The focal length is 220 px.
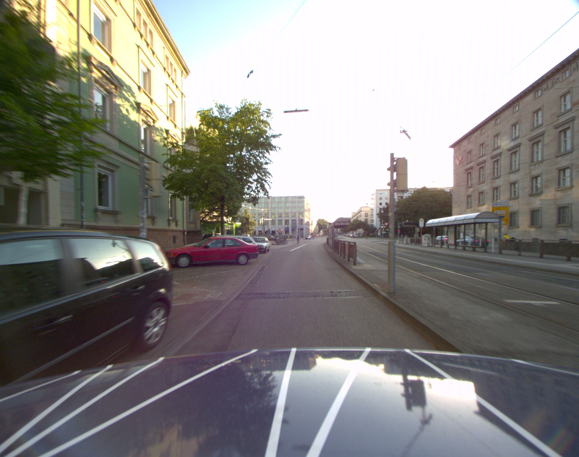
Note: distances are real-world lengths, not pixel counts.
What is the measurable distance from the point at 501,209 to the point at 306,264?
110 ft

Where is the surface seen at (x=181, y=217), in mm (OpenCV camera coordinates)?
(-9219, -924, 19107)

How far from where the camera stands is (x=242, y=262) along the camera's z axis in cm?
1108

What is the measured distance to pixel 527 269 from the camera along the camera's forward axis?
9359 mm

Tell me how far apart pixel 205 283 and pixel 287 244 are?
92.6 ft

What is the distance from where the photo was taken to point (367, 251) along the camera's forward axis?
22008 millimetres

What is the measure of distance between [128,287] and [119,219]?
11569 millimetres

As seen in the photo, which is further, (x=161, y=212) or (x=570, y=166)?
(x=570, y=166)

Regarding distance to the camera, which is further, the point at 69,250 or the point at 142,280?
the point at 142,280

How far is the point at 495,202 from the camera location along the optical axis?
3377cm

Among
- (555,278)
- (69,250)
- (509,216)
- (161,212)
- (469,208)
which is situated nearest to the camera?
(69,250)

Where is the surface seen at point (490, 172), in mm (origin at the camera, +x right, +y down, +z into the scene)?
(32593, -9001, 35342)

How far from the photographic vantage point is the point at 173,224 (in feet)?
58.4

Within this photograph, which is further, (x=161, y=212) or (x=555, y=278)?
(x=161, y=212)

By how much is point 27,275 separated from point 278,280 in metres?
6.81

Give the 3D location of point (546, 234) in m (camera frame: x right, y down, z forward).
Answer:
(30.70, 0.74, 25.56)

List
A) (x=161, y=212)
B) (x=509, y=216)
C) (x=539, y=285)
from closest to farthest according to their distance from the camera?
(x=539, y=285)
(x=161, y=212)
(x=509, y=216)

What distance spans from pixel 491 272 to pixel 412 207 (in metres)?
73.3

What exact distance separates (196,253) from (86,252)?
8.03 meters

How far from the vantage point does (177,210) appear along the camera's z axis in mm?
18325

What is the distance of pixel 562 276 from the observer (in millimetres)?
7897

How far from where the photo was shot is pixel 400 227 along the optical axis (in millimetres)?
72095

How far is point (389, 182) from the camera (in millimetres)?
4976
